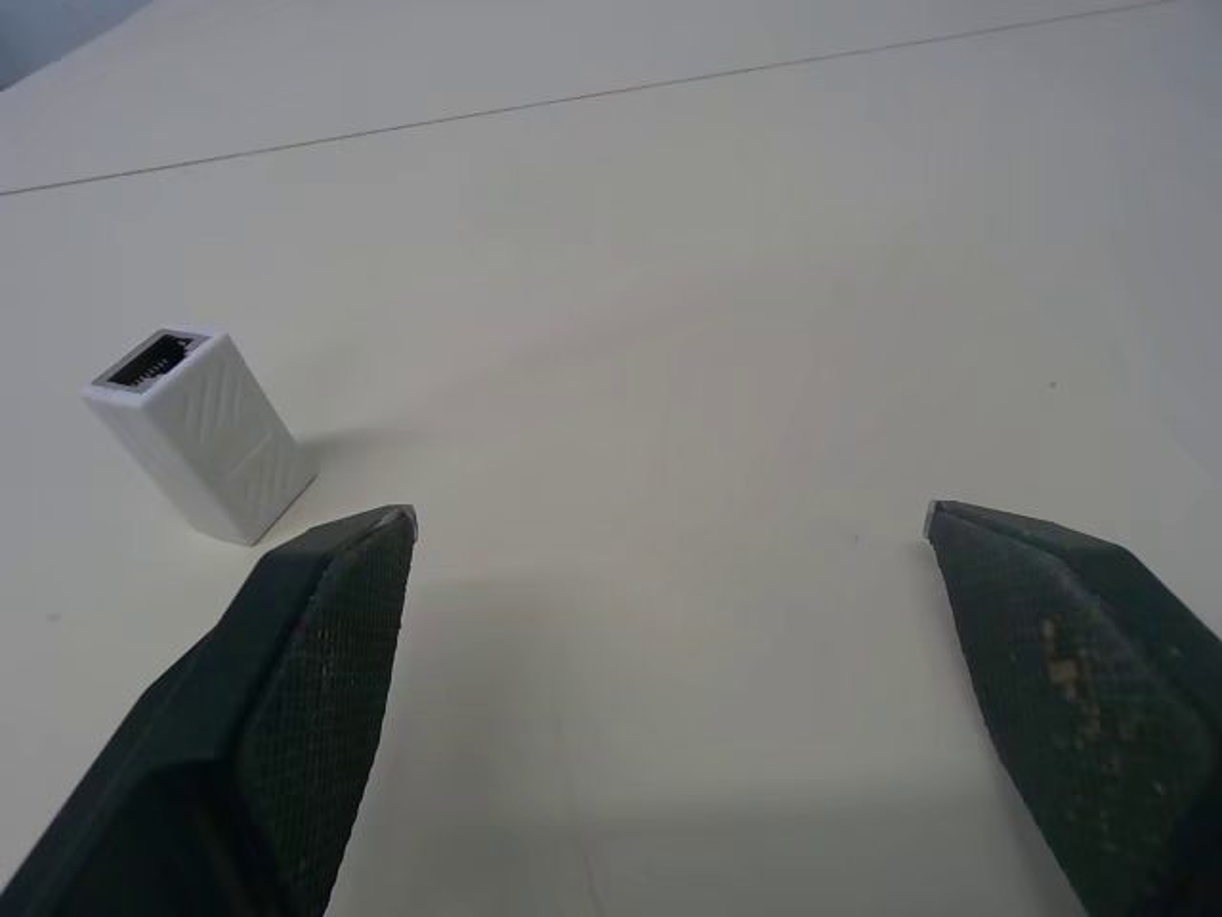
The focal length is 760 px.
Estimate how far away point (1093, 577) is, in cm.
7.0
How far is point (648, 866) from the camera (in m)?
0.09
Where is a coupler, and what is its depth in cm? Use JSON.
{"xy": [199, 432], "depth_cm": 12.4}
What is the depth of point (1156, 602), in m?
0.07
